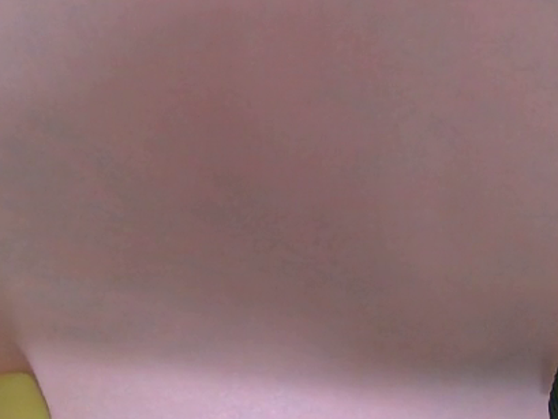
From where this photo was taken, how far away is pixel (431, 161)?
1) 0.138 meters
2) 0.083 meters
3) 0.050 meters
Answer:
2)
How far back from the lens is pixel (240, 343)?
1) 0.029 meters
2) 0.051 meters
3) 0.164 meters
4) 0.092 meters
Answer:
4)
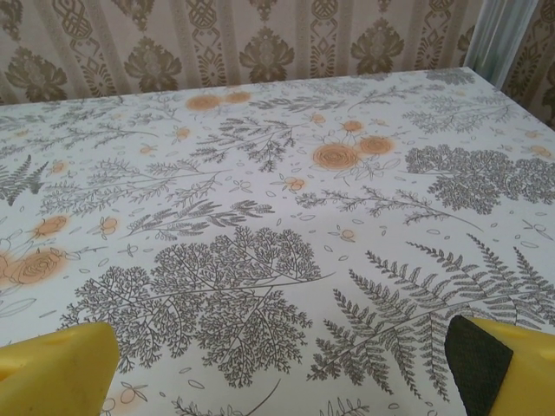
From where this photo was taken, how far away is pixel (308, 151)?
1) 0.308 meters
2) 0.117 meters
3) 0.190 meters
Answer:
1)
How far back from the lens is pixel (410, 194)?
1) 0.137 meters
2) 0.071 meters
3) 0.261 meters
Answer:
3)
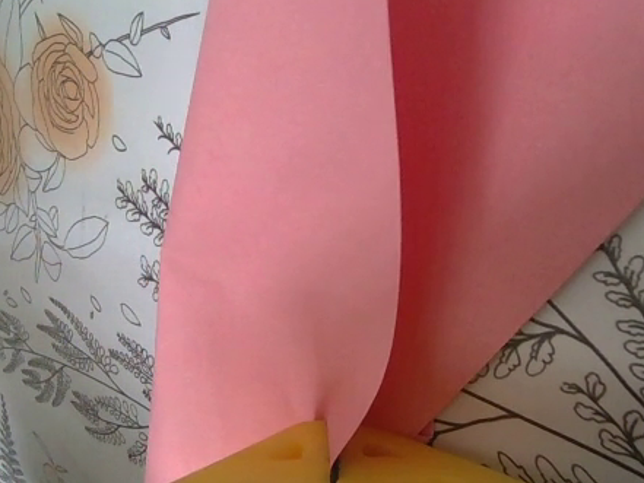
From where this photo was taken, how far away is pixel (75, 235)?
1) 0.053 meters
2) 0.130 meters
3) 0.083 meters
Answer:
2)
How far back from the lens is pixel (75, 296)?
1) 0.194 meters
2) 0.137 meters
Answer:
2)
